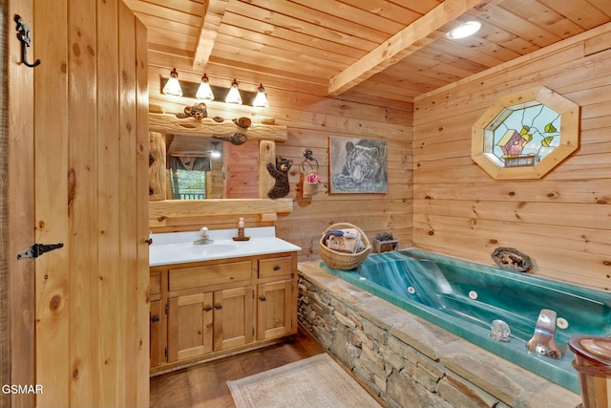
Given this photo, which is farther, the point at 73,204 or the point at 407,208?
the point at 407,208

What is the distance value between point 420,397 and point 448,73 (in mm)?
2625

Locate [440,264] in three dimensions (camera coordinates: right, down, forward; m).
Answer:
(1.28, 0.57, 2.60)

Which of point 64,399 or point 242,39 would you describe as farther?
point 242,39

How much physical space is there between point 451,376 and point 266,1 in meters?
2.13

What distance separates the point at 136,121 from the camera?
124 cm

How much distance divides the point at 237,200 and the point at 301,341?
4.16 ft

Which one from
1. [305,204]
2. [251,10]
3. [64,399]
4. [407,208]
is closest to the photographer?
[64,399]

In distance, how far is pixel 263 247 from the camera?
2.15 metres

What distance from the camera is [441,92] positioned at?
2951 mm

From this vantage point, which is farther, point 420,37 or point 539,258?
point 539,258

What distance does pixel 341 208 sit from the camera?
9.59ft

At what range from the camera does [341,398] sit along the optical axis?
5.17 ft

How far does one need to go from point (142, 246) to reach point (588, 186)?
9.36 ft

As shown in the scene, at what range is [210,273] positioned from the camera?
1880mm

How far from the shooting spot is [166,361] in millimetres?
1771

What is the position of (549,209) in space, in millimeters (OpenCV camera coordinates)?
(1899, 45, 2141)

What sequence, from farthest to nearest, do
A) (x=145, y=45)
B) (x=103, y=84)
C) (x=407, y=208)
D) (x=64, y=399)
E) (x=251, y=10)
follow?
(x=407, y=208)
(x=251, y=10)
(x=145, y=45)
(x=103, y=84)
(x=64, y=399)

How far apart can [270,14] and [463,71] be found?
1.87 m

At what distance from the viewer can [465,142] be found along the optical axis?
2.73 m

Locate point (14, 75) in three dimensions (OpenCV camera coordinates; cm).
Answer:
(-70, -31, 66)

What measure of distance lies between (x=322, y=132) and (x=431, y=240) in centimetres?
173

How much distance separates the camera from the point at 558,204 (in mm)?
2088
